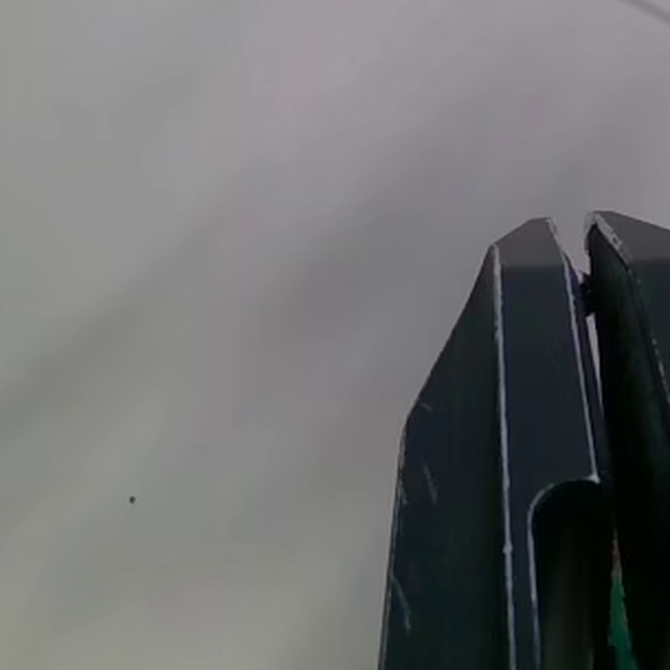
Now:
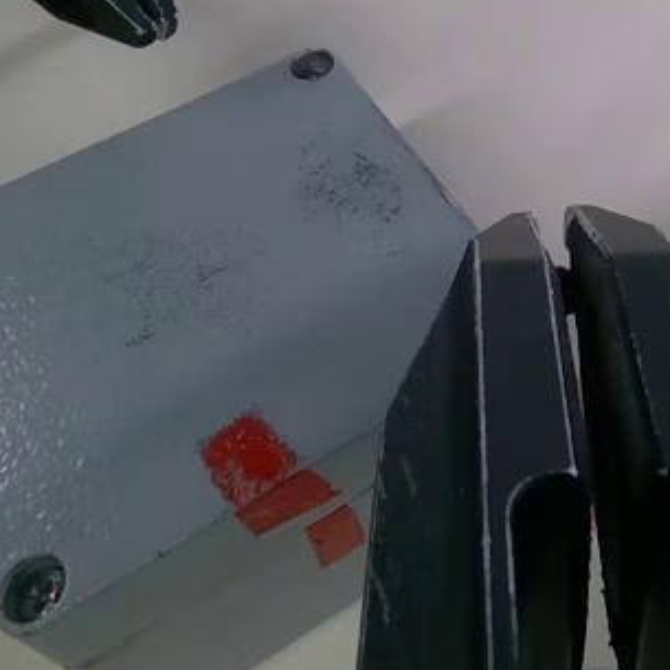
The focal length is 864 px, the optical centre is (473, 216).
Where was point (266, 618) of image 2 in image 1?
out of view
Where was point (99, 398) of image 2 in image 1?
out of view
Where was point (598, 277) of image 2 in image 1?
on the gripper
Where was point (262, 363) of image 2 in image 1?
out of view
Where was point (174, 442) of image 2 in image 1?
out of view
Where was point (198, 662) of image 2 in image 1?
out of view
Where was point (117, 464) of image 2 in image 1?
out of view
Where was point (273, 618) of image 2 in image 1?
out of view
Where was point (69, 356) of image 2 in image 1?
out of view
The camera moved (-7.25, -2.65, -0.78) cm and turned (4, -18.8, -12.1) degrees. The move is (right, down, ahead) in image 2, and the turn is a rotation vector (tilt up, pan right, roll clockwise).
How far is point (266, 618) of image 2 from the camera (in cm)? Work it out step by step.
In image 1: out of view, so can't triangulate
Estimated depth ≈ 13.1 cm
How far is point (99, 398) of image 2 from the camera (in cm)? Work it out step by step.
In image 1: out of view, so can't triangulate
Estimated depth ≈ 11.3 cm
